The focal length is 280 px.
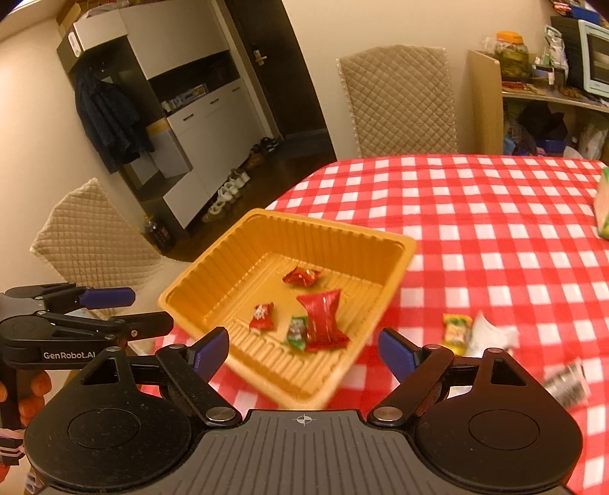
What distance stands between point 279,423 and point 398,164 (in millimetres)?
557

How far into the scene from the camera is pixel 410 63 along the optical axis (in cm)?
80.4

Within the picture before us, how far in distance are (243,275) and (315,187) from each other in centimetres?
24.2

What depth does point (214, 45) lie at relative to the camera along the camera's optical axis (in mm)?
2066

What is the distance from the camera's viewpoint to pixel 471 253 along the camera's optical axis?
0.33m

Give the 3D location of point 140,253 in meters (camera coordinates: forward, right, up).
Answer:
(1.136, -0.745, 0.044)

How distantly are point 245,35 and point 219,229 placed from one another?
216.6 cm

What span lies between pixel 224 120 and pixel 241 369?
264.8 cm

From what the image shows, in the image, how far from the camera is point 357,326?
31.0 cm

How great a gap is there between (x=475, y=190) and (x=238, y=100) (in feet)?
9.03

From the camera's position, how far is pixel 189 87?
7.001 feet

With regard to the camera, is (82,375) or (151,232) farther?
(151,232)

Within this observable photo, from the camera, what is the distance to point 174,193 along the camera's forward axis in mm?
1932

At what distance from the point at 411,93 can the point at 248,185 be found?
1.84m

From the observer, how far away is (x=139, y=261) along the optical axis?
3.730 ft

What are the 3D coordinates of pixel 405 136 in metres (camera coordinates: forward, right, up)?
(1.005, 0.403, 0.505)

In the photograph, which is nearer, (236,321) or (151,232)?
(236,321)

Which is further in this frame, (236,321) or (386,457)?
(236,321)

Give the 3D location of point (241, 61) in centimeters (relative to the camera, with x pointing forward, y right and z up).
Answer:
(237.2, -65.7, 210.7)

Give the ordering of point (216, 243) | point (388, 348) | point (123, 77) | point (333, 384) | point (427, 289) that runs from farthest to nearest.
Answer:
point (123, 77) → point (216, 243) → point (427, 289) → point (333, 384) → point (388, 348)

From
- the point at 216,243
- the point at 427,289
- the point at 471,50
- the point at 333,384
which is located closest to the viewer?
the point at 333,384

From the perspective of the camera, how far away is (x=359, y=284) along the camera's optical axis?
0.35 metres

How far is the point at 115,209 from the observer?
1020 mm
